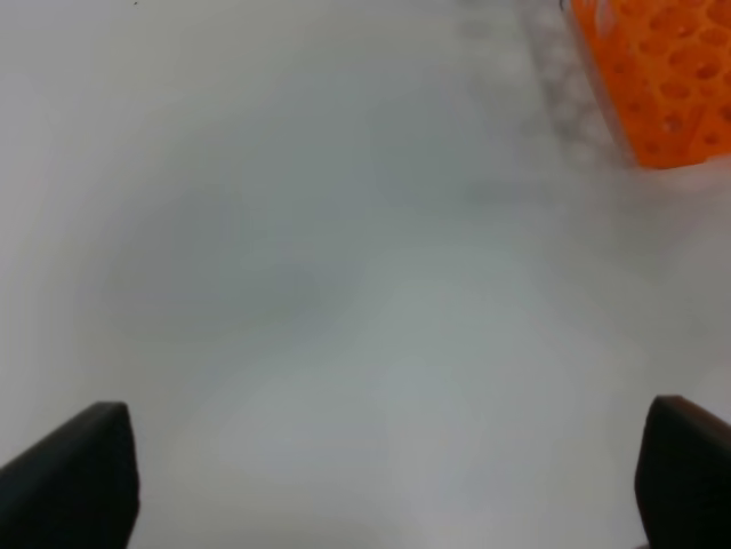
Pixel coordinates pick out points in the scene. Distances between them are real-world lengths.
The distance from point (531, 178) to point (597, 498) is 18.6 centimeters.
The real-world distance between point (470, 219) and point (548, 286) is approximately 6.1 centimeters.
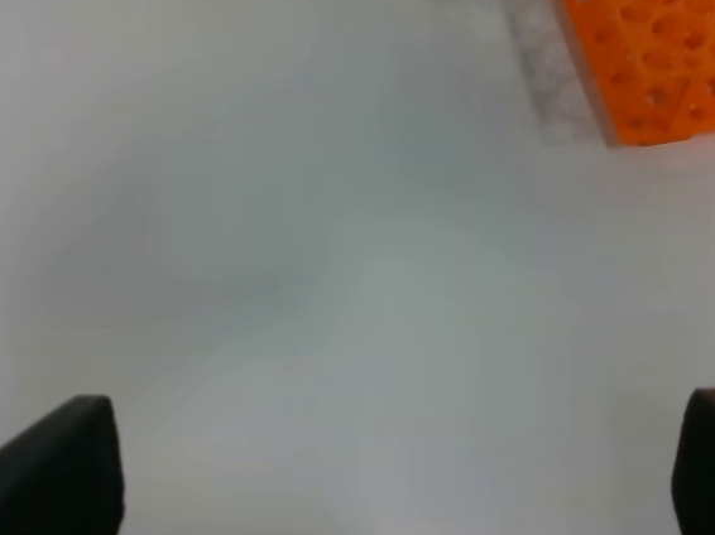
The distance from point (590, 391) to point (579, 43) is 21.3 centimeters.
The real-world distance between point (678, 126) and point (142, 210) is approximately 28.8 centimeters.
